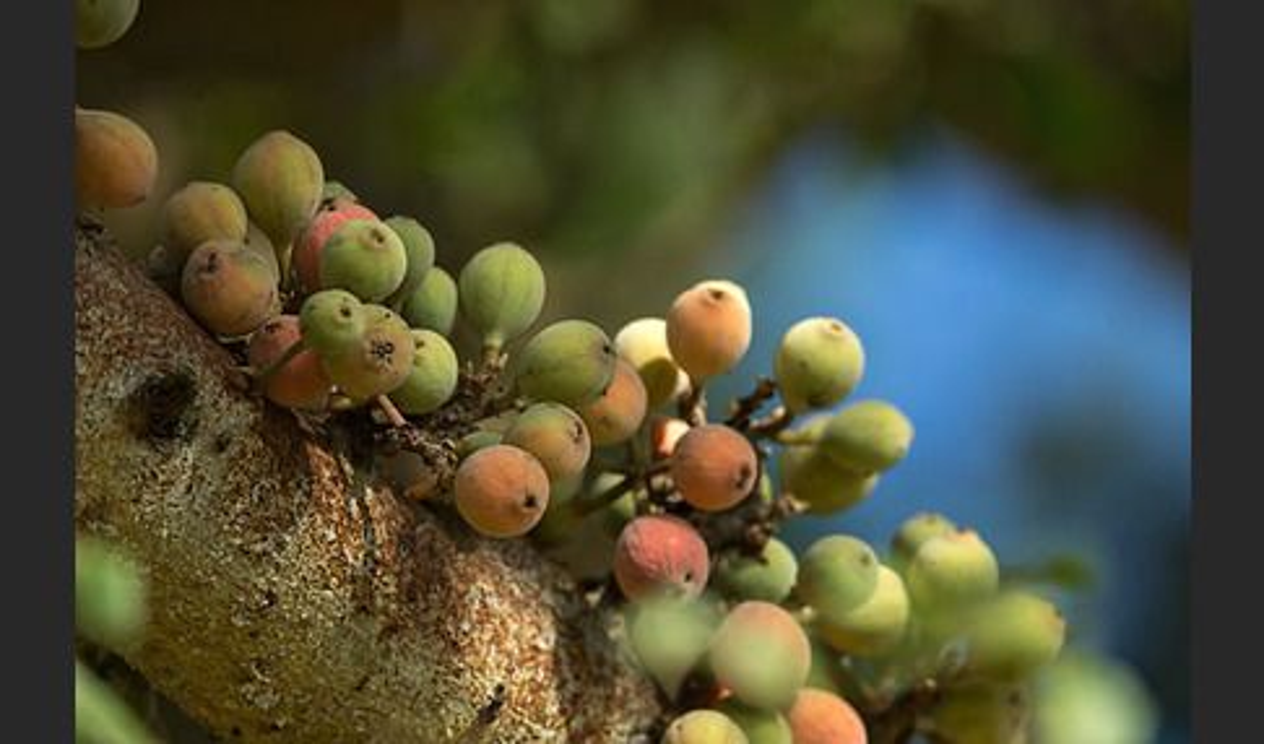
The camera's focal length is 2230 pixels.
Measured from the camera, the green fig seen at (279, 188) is 59.3cm away.
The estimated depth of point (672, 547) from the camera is 63.3cm.
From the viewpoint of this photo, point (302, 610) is 58.4cm away.
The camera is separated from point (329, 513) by 58.4cm.
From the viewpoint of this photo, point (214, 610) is 57.4cm away.
